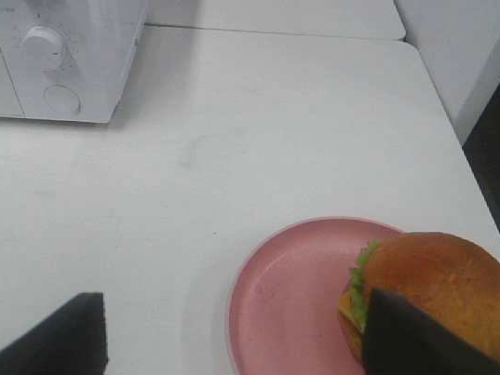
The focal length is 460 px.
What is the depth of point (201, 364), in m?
0.354
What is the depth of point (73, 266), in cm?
40.7
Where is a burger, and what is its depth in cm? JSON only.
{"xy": [442, 272], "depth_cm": 27.4}
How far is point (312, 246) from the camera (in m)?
0.415
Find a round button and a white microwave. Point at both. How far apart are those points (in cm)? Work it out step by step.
Round button: pixel (61, 98), depth ≈ 48.8 cm
White microwave: pixel (39, 60), depth ≈ 43.6 cm
Offset in the image plane ≈ 2.3 cm
Depth offset = 48.8 - 43.6 = 5.2 cm
Straight-line distance = √(offset in the image plane² + depth offset²) = √(2.3² + 5.2²) = 5.7 cm
